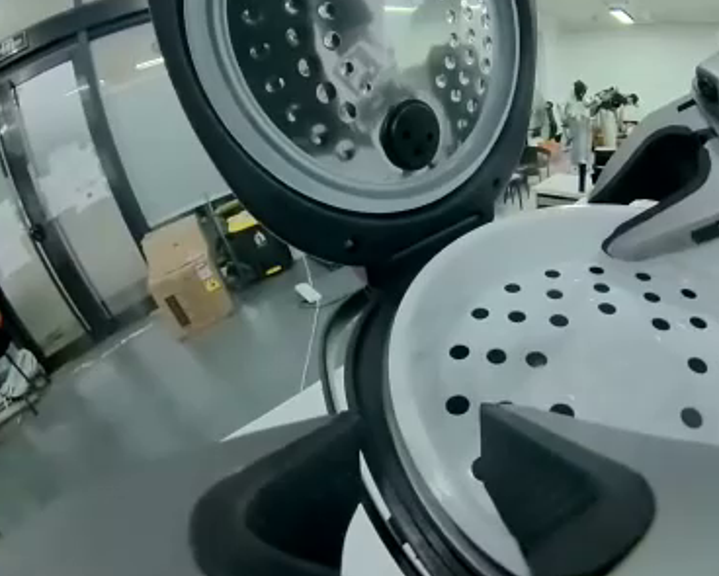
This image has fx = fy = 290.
Operator: I need to know which of the spot at pixel (213, 235) and the spot at pixel (178, 323) is farther from the camera.
Robot: The spot at pixel (213, 235).
Operator: Looking at this photo, is the spot at pixel (268, 391) farther from the camera than the spot at pixel (663, 55)?
Robot: No.
Operator: Depth to the spot at pixel (206, 323), please.
Robot: 2.13m.
Operator: What is the distance between the camera and the spot at pixel (169, 215)?
Robot: 2.50m.
Operator: please estimate depth for the spot at pixel (475, 186)
Robot: 0.18m.
Operator: Estimate the true distance between the spot at pixel (268, 391) and the spot at pixel (178, 323).
Robot: 0.99m.
Operator: How far do you reckon the spot at pixel (475, 186) is from the spot at pixel (663, 55)?
Robot: 6.10m.
